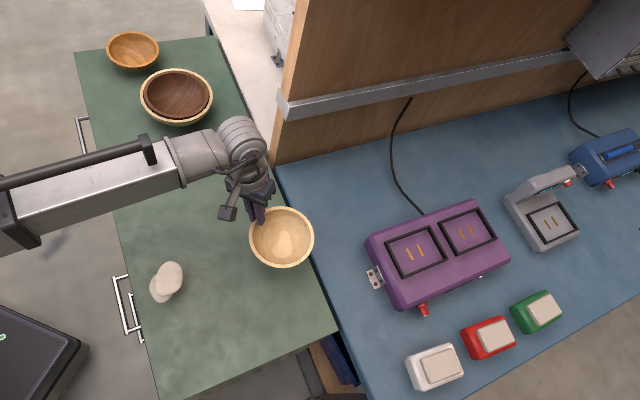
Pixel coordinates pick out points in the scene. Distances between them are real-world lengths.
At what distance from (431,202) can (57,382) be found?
1.383 m

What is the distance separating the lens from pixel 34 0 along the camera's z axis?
2.197 metres

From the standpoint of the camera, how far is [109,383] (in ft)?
4.851

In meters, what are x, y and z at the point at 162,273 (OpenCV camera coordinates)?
(-0.330, 0.154, 0.812)

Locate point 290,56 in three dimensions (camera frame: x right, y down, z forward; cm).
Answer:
(-5.4, -26.3, 71.1)

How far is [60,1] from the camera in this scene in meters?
2.233

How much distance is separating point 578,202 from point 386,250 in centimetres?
70.5

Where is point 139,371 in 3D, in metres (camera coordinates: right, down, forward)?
(-0.707, 0.672, 1.517)

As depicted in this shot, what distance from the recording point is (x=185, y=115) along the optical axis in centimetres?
94.6

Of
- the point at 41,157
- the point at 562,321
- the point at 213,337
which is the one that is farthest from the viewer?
the point at 41,157

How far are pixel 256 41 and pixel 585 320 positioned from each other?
121.1cm

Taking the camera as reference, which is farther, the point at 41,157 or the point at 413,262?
the point at 41,157

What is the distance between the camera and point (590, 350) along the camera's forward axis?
198.3 cm

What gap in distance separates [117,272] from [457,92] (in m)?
1.507

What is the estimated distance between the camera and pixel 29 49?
6.721 ft

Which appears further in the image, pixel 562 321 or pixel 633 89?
pixel 633 89

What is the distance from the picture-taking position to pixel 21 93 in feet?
6.325

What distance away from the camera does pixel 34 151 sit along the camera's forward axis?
1.813 m

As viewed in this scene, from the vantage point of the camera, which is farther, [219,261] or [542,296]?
[542,296]

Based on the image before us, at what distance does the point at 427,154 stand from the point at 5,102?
79.71 inches

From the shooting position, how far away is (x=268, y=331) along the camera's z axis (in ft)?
2.719

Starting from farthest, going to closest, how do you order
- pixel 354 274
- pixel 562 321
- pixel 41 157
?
pixel 41 157
pixel 562 321
pixel 354 274

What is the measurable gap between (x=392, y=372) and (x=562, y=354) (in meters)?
1.570
